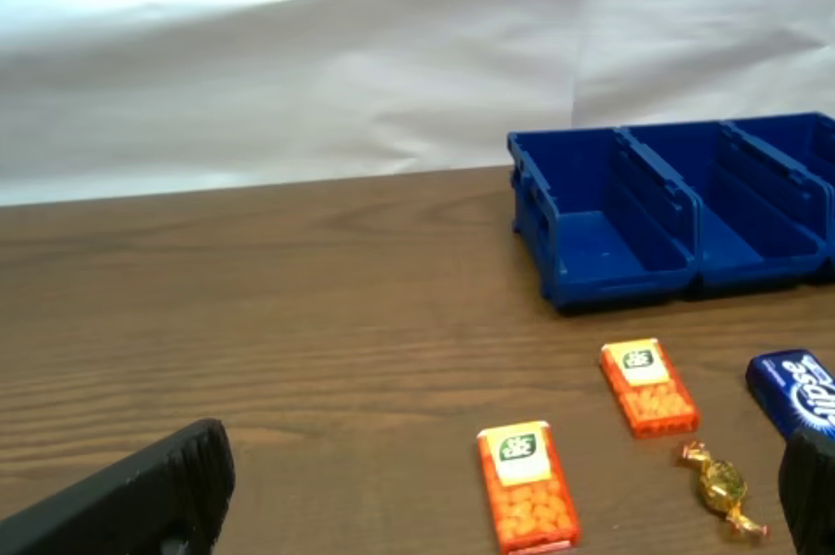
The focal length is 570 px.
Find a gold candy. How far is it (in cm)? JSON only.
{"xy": [723, 487], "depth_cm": 27.0}
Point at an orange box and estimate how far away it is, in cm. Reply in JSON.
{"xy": [528, 489], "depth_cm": 27.2}
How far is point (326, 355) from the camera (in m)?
0.367
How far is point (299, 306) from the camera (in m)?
0.412
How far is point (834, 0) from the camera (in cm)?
58.4
